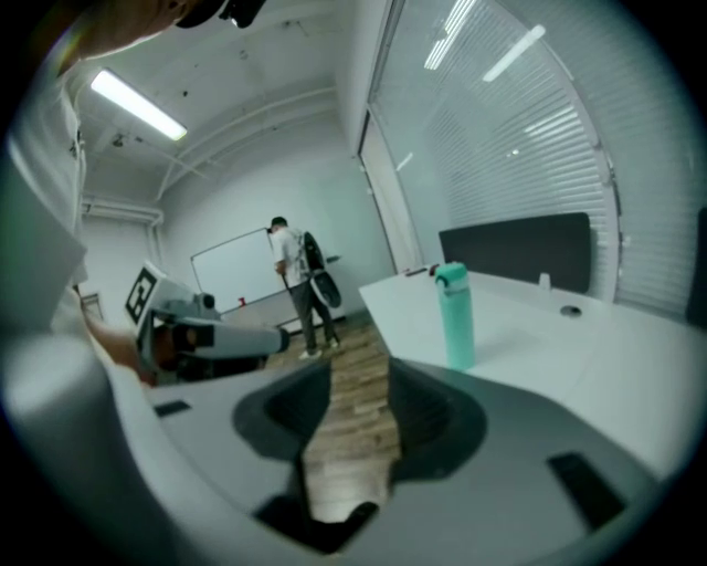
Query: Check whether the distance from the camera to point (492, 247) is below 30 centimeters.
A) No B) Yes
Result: A
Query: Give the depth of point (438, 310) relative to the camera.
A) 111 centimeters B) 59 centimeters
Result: B
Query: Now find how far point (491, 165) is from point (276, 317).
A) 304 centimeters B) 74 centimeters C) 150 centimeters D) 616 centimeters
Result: A
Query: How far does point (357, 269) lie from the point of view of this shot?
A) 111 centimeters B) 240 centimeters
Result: B
